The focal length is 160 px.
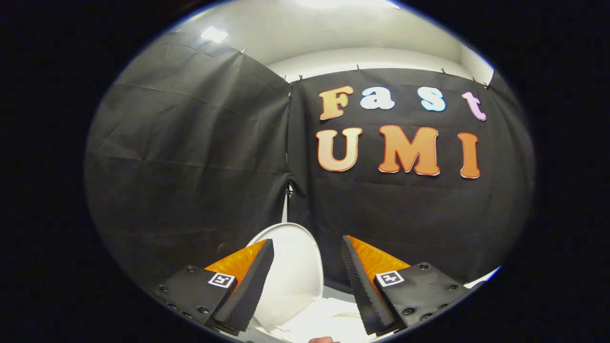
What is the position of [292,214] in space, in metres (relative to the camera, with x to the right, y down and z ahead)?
(-0.150, 0.369, 1.325)

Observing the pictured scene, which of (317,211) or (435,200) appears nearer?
(435,200)

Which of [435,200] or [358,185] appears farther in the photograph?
[358,185]

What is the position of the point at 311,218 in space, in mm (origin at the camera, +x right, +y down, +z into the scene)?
(16, 404, 1296)

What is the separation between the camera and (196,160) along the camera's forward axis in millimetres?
689

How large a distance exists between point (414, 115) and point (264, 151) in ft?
3.595

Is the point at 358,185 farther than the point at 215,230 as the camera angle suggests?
Yes

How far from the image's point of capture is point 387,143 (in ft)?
2.872

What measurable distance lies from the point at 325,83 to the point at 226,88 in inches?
33.25

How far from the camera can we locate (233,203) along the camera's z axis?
2.936 ft

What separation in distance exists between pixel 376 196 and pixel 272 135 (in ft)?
3.005

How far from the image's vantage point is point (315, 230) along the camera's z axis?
1.246 m

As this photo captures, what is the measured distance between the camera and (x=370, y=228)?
36.72 inches

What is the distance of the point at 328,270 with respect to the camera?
1156 mm

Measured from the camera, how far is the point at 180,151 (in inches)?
23.74

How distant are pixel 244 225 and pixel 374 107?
1.297 m

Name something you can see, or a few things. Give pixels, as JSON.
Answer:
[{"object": "white ceiling", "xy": [333, 38]}, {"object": "white toilet lid", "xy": [293, 271]}]

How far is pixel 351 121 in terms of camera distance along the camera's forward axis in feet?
3.347
